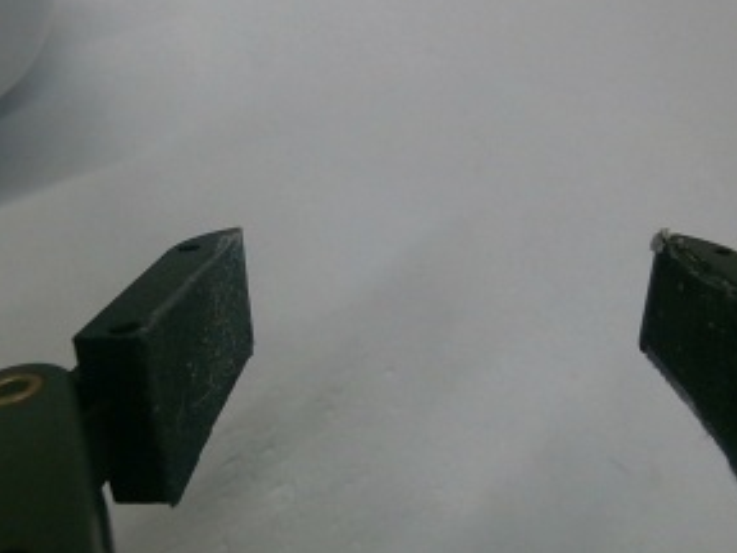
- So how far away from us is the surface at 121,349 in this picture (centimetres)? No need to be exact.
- Around 7 cm.
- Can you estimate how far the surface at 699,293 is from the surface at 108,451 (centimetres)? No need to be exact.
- Somewhere around 9 cm.
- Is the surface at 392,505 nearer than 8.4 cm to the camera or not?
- No.
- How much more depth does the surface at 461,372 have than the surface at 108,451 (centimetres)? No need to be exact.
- Looks like 8 cm.
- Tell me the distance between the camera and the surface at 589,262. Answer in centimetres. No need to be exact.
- Approximately 19 cm.
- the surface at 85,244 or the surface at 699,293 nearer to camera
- The surface at 699,293 is nearer.
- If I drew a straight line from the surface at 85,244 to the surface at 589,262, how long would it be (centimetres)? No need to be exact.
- Roughly 15 cm.
